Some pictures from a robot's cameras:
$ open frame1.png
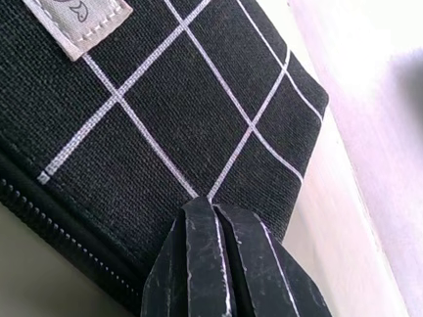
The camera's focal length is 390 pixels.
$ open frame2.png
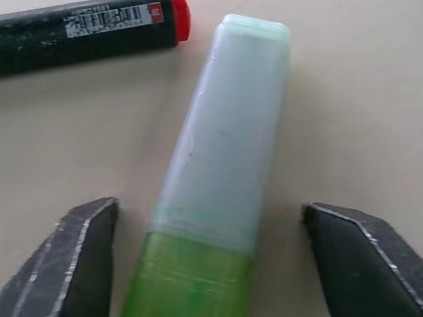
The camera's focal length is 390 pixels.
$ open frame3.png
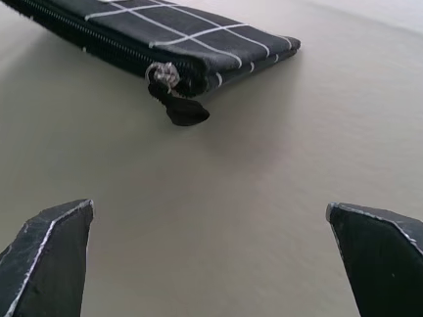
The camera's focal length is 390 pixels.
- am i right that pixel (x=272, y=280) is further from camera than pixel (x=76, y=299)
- yes
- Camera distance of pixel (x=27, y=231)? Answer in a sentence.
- Pixel (x=27, y=231) sits about 7.0 centimeters away.
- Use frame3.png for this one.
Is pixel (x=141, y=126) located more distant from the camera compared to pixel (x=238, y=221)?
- yes
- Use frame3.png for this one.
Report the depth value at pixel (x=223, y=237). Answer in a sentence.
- I'd say 16.5 centimeters.
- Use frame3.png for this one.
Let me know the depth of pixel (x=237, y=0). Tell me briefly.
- Estimated at 29.5 centimeters.
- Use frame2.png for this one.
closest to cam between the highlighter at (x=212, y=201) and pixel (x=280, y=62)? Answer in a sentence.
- It's the highlighter at (x=212, y=201).
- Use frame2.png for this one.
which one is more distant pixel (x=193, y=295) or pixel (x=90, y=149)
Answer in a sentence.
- Pixel (x=90, y=149) is further.
